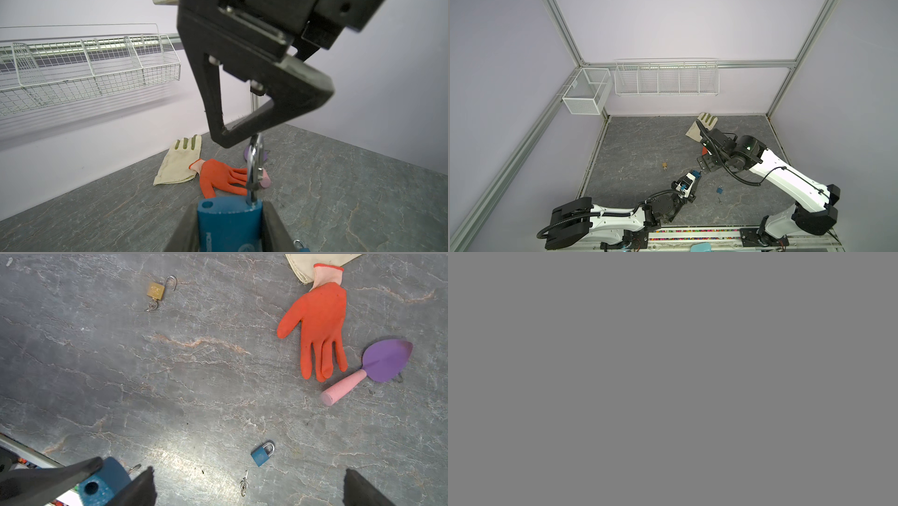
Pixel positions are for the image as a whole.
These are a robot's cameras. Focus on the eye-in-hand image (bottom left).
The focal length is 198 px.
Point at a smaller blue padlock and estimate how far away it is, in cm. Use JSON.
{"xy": [262, 454], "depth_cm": 34.4}
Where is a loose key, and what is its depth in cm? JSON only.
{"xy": [243, 482], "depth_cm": 34.7}
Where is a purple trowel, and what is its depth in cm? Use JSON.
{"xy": [384, 361], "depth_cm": 38.5}
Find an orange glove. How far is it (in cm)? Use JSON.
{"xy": [321, 324], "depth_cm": 36.5}
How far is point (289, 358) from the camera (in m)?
0.374
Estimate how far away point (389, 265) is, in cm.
41.5
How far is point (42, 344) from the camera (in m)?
0.331
